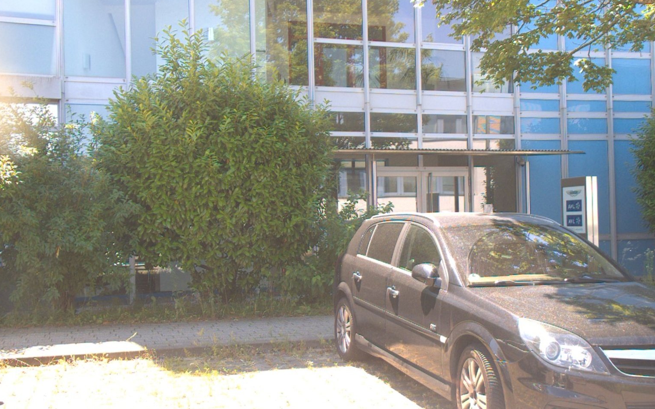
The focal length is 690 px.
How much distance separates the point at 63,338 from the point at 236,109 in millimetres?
3756

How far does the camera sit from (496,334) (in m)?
4.24

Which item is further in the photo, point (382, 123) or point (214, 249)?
point (382, 123)

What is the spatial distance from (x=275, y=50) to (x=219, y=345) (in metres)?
11.3

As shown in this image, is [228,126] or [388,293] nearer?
[388,293]

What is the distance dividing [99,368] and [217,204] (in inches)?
124

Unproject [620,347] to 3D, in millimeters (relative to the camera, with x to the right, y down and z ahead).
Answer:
(1680, 784, 3935)

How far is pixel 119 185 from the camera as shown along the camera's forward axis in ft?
31.9

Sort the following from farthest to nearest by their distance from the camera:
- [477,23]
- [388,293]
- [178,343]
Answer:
[178,343] → [477,23] → [388,293]

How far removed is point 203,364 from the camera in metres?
6.97

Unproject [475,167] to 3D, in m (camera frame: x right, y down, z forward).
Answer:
(3.26, -0.78, 15.25)

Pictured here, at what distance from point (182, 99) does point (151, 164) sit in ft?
3.38

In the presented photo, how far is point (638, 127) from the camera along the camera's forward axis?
47.3 ft

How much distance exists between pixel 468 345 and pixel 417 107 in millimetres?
10680

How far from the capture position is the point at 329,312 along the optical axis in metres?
9.90

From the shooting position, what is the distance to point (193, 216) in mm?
9421

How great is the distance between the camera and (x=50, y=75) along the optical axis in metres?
12.9

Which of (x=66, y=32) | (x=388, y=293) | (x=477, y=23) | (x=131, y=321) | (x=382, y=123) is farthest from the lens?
(x=382, y=123)

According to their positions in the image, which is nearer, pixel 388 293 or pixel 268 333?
pixel 388 293

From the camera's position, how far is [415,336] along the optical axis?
17.9 feet

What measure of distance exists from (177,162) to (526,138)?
30.1 ft

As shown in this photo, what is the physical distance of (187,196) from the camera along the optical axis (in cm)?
935

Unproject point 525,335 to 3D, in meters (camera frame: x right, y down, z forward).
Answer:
(1.20, 0.75, 4.17)
